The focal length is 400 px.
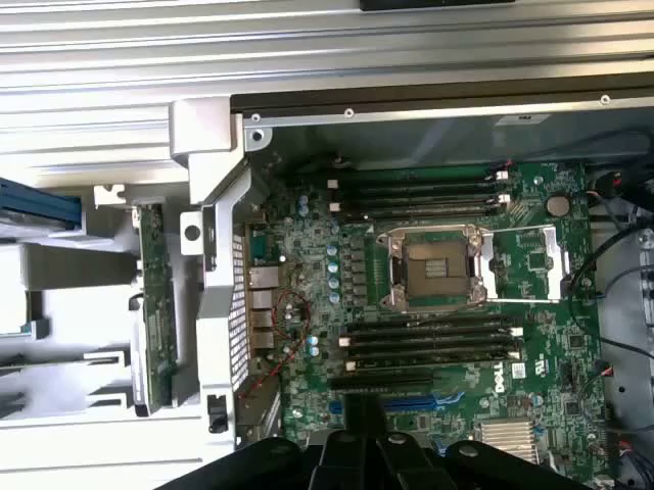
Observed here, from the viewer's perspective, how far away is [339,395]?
0.353 m

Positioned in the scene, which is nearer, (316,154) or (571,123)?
(571,123)

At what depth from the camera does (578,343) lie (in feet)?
1.158

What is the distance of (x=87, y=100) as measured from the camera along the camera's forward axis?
1.276 feet

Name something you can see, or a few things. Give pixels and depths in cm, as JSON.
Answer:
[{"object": "motherboard", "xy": [439, 286], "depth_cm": 35.6}, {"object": "gpu", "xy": [153, 297], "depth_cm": 30.8}]

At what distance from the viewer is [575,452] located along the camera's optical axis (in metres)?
0.350

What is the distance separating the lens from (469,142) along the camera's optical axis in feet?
0.950

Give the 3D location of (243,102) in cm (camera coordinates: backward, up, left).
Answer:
(-21.2, 7.8, 4.4)

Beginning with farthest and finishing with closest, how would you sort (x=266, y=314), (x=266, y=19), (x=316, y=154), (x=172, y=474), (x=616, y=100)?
(x=266, y=19) → (x=172, y=474) → (x=266, y=314) → (x=316, y=154) → (x=616, y=100)

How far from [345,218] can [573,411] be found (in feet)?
0.865

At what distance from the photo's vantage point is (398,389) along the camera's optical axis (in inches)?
13.90

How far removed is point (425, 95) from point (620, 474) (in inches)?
14.54

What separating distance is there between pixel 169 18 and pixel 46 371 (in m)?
0.358

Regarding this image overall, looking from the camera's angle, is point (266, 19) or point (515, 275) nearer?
point (515, 275)

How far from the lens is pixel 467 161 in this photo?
0.350 metres

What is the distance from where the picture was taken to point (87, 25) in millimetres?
393

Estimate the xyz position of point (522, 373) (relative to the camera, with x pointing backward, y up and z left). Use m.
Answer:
(-0.353, -0.109, -0.174)

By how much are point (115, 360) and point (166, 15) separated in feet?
1.094
